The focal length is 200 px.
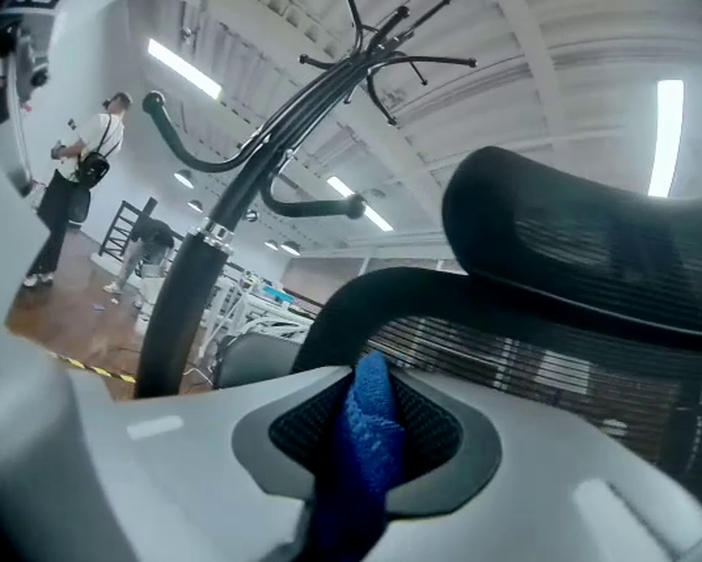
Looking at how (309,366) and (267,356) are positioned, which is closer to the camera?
(309,366)

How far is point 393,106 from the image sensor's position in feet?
5.178

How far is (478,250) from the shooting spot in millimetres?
112

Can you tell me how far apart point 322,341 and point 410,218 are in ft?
11.189

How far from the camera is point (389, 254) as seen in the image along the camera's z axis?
399.3 cm

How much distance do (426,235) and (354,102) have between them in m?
2.176

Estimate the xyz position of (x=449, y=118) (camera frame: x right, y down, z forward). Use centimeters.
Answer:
(93.3, -158.3, 142.8)

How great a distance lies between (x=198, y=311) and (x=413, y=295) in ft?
0.665

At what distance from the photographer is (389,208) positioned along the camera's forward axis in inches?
126.56

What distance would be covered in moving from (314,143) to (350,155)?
0.593m

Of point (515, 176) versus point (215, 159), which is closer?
point (515, 176)

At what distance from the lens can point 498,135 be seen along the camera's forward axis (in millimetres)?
1313

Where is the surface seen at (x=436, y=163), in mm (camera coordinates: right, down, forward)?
(1015, -1423, 2014)

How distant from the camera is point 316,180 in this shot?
11.080 ft

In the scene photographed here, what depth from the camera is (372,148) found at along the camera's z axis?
6.177 ft

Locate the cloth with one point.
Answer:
(371, 432)

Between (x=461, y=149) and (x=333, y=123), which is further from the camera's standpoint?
(x=333, y=123)

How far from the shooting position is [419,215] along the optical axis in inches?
118.30
